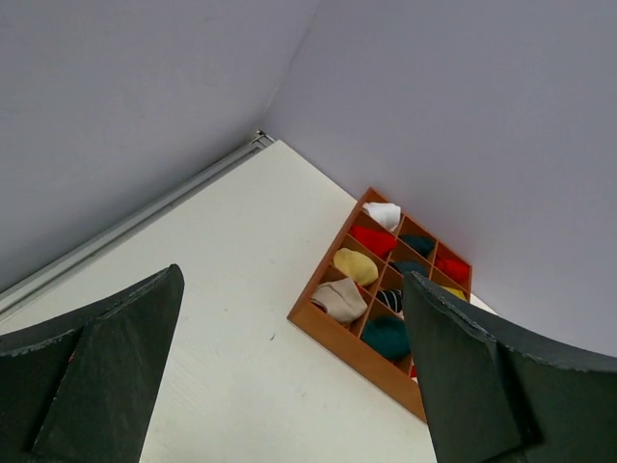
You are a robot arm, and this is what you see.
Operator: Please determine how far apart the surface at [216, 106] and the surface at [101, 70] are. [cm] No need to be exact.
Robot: 24 cm.
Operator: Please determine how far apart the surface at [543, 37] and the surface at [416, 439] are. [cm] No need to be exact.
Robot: 58 cm.
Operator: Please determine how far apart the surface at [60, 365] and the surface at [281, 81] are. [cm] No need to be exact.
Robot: 72 cm.
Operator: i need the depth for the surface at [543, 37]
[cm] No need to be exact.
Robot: 52 cm.
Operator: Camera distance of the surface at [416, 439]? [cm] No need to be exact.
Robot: 49 cm.
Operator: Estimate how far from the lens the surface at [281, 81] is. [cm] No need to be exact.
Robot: 72 cm.
